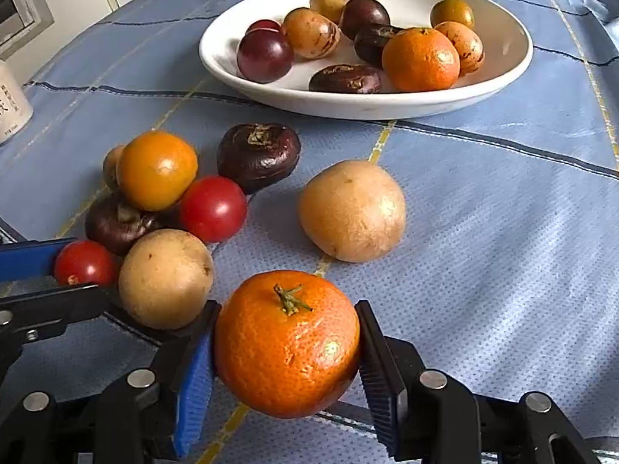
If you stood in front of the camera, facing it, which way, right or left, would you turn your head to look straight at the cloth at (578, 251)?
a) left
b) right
a
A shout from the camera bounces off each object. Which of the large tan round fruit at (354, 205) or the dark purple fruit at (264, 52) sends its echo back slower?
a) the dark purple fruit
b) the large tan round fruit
a
